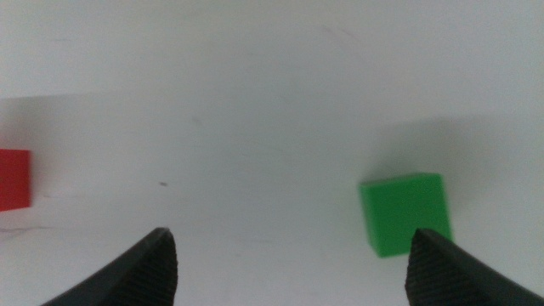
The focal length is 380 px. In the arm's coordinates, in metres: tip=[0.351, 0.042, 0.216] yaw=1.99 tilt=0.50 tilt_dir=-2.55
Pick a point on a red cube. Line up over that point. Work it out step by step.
Red cube: at (14, 157)
Going straight down, the gripper lands at: (302, 228)
Offset right in the image ≈ -0.238 m
Offset up in the image ≈ 0.058 m
Image right, in the arm's axes = (cos(yaw), sin(yaw)) = (cos(1.99), sin(1.99)) = (-0.407, 0.913)
Image up, in the arm's axes = (-sin(yaw), cos(yaw)) = (-0.913, -0.407)
Move = offset right * image right + offset up * image up = -0.238 * (-0.407, 0.913) + 0.058 * (-0.913, -0.407) = (0.044, -0.241) m
Target = tip + move = (0.351, 0.042) + (0.044, -0.241) = (0.395, -0.199) m
Length of the move = sqrt(0.044^2 + (-0.241)^2) = 0.245 m
Lined up already (within 0.02 m)? 0.245 >= 0.02, so no
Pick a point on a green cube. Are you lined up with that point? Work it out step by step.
Green cube: at (405, 207)
Going straight down, the gripper lands at: (302, 228)
Offset right in the image ≈ 0.070 m
Offset up in the image ≈ 0.016 m
Image right, in the arm's axes = (cos(yaw), sin(yaw)) = (cos(1.99), sin(1.99)) = (-0.407, 0.913)
Image up, in the arm's axes = (-sin(yaw), cos(yaw)) = (-0.913, -0.407)
Move = offset right * image right + offset up * image up = 0.070 * (-0.407, 0.913) + 0.016 * (-0.913, -0.407) = (-0.043, 0.057) m
Target = tip + move = (0.351, 0.042) + (-0.043, 0.057) = (0.308, 0.099) m
Length of the move = sqrt((-0.043)^2 + 0.057^2) = 0.071 m
Lined up (within 0.02 m)? 0.071 >= 0.02, so no
